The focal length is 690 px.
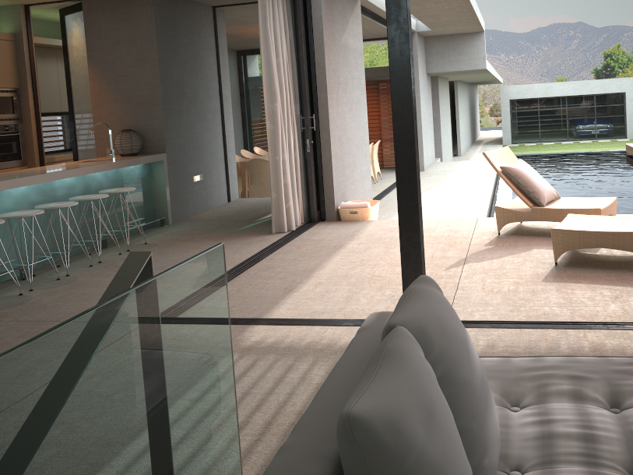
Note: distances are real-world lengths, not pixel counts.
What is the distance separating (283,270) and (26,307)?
2.00m

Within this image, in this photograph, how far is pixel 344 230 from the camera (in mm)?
7665

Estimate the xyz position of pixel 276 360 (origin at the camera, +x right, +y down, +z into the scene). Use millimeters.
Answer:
(-217, 661, 3870)

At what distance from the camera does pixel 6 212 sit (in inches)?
249

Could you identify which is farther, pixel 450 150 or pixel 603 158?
pixel 450 150

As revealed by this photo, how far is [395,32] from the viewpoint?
374 centimetres

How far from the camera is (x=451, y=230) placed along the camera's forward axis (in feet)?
23.5

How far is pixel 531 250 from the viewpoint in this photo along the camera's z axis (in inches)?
237

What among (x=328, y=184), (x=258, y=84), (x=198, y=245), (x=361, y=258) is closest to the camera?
(x=361, y=258)

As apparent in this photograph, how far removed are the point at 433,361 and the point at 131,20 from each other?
26.1ft

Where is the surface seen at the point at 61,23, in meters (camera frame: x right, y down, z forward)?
(-3.53, -2.96, 9.44)

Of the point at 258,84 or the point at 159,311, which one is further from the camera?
the point at 258,84

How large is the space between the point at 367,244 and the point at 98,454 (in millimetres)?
5402

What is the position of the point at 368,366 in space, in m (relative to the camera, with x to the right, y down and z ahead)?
(0.10, 0.25, 1.37)

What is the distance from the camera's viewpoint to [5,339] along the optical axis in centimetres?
464

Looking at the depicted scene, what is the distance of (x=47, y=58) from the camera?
32.8ft

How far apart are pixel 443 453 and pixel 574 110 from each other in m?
32.4

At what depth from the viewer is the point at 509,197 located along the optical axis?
11.2 m

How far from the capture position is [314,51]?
26.1 ft

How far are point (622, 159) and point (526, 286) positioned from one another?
12342 millimetres

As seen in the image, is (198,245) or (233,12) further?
(233,12)

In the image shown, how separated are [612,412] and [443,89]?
19.7m

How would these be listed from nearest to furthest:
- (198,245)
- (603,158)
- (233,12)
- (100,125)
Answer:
(198,245)
(100,125)
(233,12)
(603,158)
